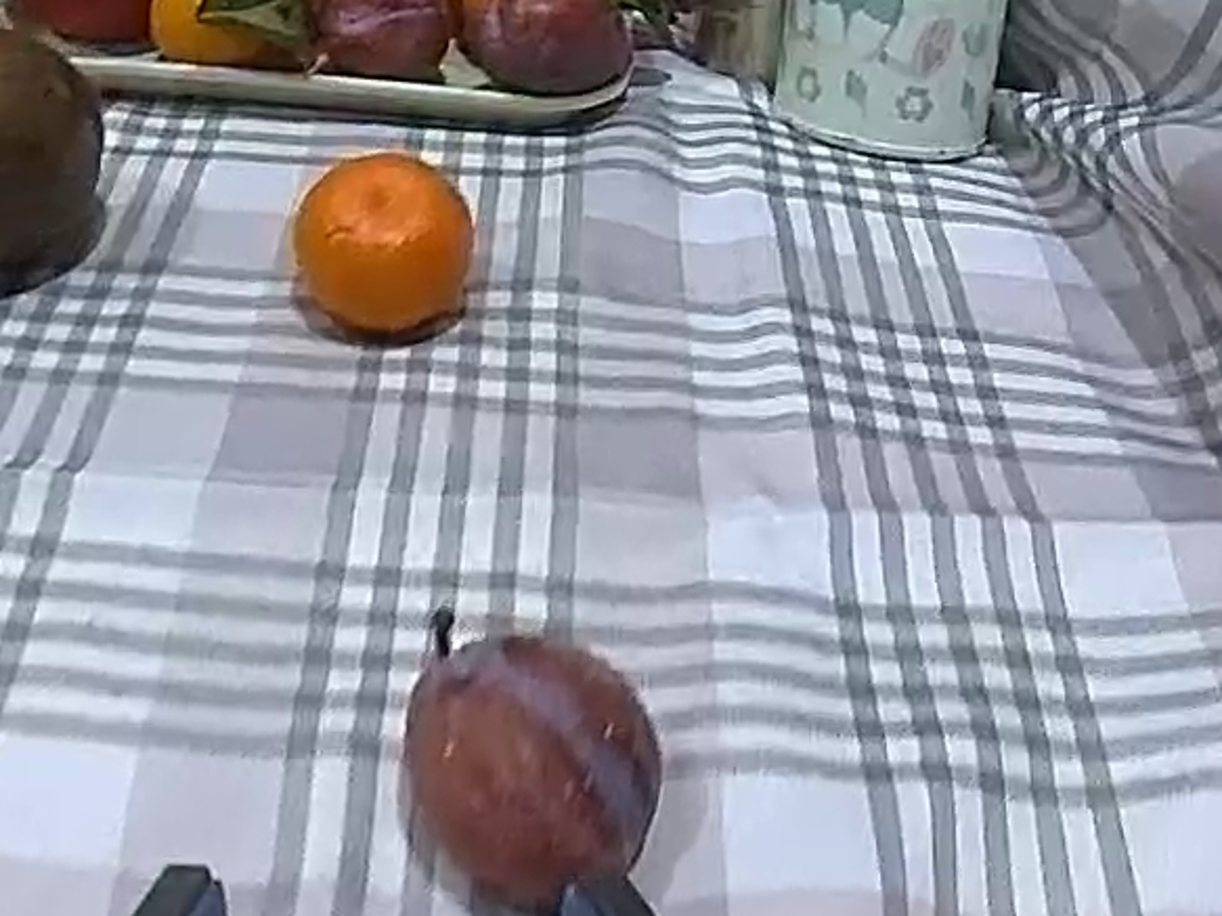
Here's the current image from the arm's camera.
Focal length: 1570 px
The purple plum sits 233 mm from the camera.
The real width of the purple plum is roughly 40 mm.
